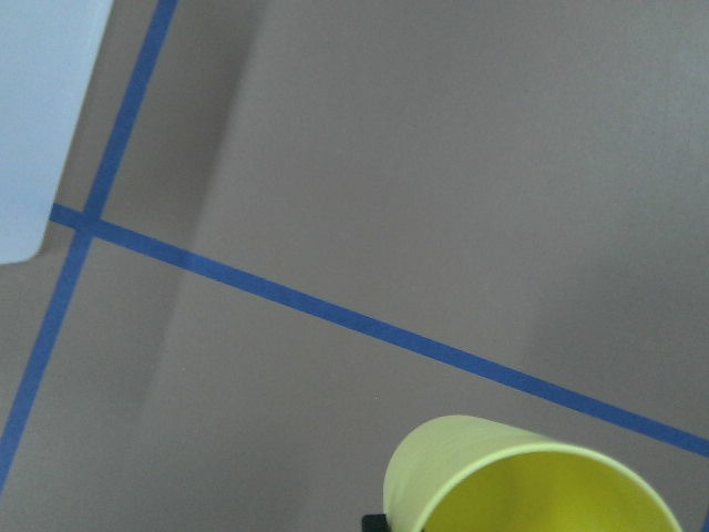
Measure the straight-line distance from the point at x=294, y=497 to the point at x=685, y=77.
A. 111.3 inches
B. 54.5 inches
C. 13.1 inches
D. 26.7 inches

C

Is the point at x=259, y=85 more than 30 inches from where the picture was taken?
A. Yes
B. No

B

how far away is the point at x=172, y=254 from the point at x=127, y=471
A. 17.9 inches
B. 9.3 inches
C. 2.5 inches
D. 4.8 inches

D

What's the depth to the point at x=685, y=77?
A. 11.9 inches
B. 4.4 inches
C. 2.6 inches
D. 7.2 inches

A

please estimate depth for the point at x=172, y=254
A. 11.1 inches
B. 7.7 inches

A

Kindly provide the distance between the point at x=259, y=85 and the point at x=250, y=235.
A. 3.3 inches
B. 6.1 inches
C. 1.8 inches

A

Distance from camera to the point at x=294, y=497: does it exceed 5 inches?
A. Yes
B. No

A

Camera distance of the point at x=516, y=91?
A. 11.6 inches
B. 21.8 inches

A

